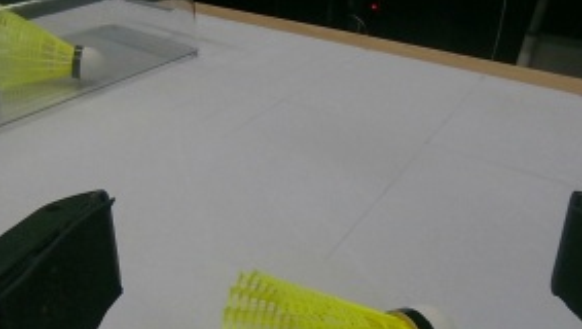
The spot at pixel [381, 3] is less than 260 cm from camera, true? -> Yes.
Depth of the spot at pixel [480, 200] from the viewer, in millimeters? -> 252 mm.
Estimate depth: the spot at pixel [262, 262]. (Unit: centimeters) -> 21.1 cm.
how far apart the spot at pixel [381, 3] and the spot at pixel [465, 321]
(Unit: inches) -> 66.5 in.
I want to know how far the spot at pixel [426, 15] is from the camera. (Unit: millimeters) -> 1602 mm.
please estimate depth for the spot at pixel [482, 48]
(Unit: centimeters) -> 150.2 cm.
